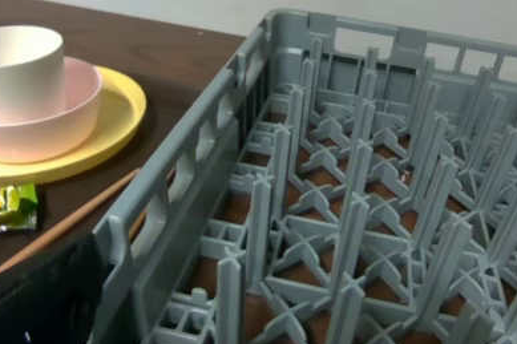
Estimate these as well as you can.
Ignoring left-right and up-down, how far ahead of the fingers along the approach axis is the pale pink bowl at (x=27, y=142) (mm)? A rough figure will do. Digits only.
212
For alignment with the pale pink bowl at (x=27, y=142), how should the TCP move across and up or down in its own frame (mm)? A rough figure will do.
left by 213, down by 87
